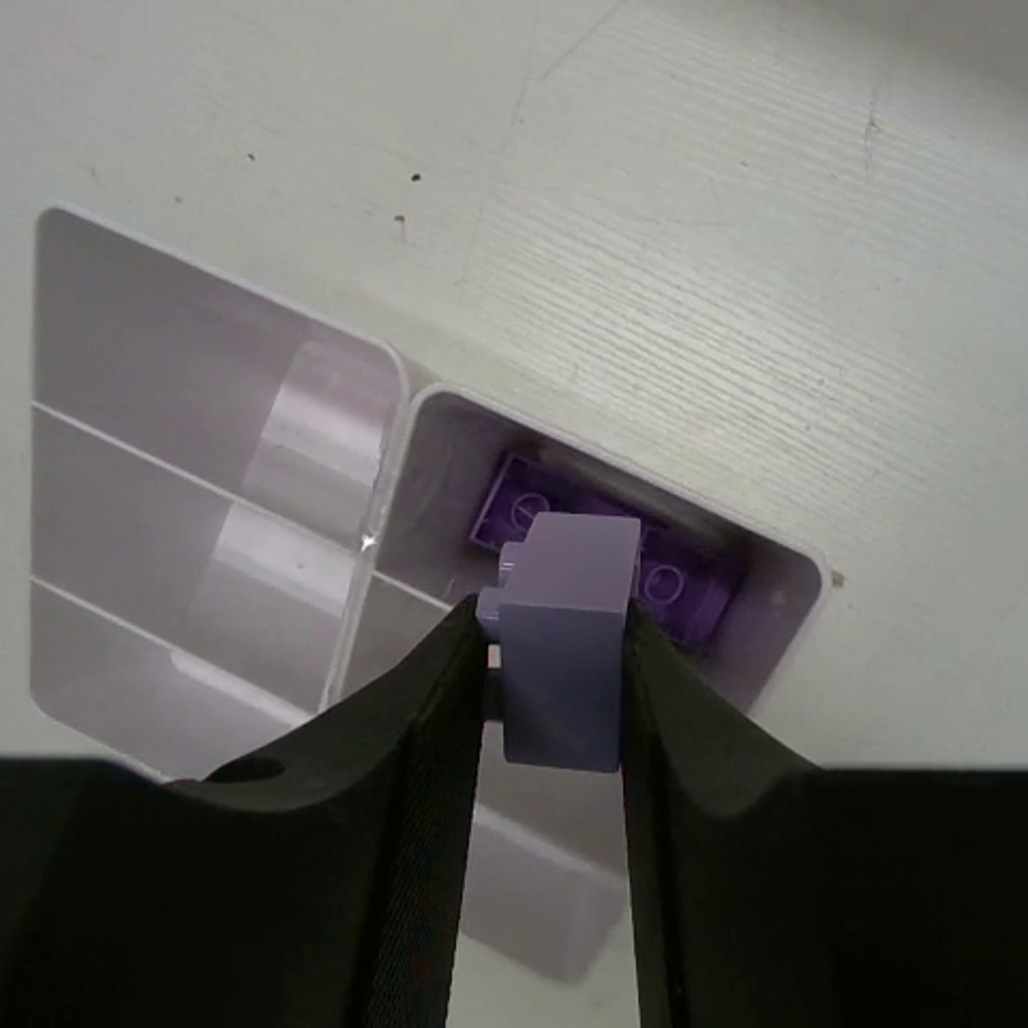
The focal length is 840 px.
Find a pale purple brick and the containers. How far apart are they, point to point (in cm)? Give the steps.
Pale purple brick: pixel (564, 622), depth: about 12.9 cm
Containers: pixel (204, 427), depth: about 27.3 cm
Difference across the image: about 13.1 cm
Depth difference = 27.3 - 12.9 = 14.4 cm
Distance = sqrt(difference across the image^2 + depth difference^2) = sqrt(13.1^2 + 14.4^2) = 19.5 cm
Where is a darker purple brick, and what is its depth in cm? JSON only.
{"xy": [679, 592], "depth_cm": 25.1}
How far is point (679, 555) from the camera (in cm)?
25.4
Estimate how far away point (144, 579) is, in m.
0.283
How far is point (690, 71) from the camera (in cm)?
30.0
